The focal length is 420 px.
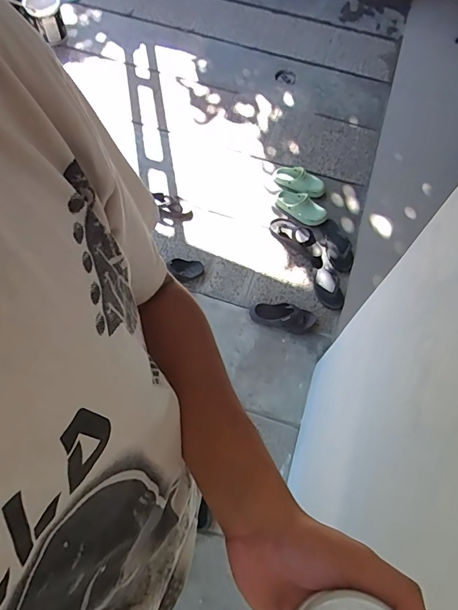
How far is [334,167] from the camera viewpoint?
6.963ft

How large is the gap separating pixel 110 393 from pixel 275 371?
1.441 metres

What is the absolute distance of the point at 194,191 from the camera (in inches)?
77.77

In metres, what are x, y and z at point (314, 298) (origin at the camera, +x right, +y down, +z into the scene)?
(0.362, -0.028, 1.777)

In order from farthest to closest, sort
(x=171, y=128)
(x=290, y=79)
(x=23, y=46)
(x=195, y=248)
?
(x=290, y=79) → (x=171, y=128) → (x=195, y=248) → (x=23, y=46)

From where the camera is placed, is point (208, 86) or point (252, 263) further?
point (208, 86)

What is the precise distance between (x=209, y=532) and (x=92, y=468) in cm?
130.0

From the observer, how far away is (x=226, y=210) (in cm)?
192.6

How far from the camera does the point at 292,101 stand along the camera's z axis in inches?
90.39

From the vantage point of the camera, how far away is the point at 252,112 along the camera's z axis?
7.473 ft

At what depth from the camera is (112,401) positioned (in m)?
0.236

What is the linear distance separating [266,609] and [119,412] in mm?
188

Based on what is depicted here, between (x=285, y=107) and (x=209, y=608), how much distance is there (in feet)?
7.488

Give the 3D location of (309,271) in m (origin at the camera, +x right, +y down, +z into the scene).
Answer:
(0.353, -0.144, 1.826)

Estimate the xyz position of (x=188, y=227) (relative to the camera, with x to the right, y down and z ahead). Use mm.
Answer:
(-182, -353, 1902)

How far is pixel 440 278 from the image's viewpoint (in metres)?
0.732

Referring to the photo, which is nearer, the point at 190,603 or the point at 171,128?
the point at 190,603

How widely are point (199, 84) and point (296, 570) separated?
2489mm

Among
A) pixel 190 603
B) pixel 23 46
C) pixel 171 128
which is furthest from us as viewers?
pixel 171 128

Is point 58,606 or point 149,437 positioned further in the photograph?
point 149,437

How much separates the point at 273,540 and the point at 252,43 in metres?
2.727

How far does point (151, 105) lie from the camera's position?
222.8cm

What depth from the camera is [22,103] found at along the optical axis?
0.199 metres
